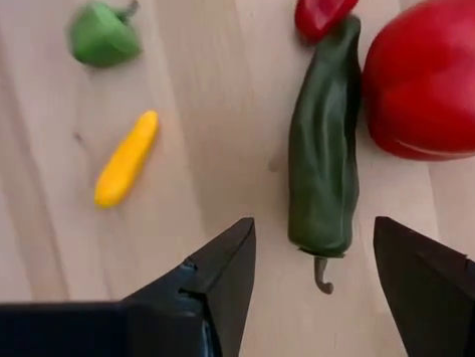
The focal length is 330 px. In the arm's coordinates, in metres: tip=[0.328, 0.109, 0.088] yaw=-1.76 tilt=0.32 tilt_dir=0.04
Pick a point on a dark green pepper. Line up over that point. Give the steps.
Dark green pepper: pixel (322, 160)
Spot straight below the gripper: (316, 207)
Gap right in the picture ≈ 0.003 m
Gap up in the picture ≈ 0.024 m
Picture right, in the arm's axes = (cos(yaw), sin(yaw)) = (cos(-1.76), sin(-1.76)) = (-0.188, -0.982)
Picture up, in the arm's axes = (-sin(yaw), cos(yaw)) = (0.982, -0.188)
Move = gap right × picture right + gap up × picture up = 0.003 × (-0.188, -0.982) + 0.024 × (0.982, -0.188) = (0.023, -0.007) m
New position = tip + move = (0.328, 0.109) + (0.023, -0.007) = (0.351, 0.102) m
Length of the move = √(0.023² + (-0.007)²) = 0.024 m
Lined up to begin with (within 0.02 m)? 0.024 ≥ 0.02, so no
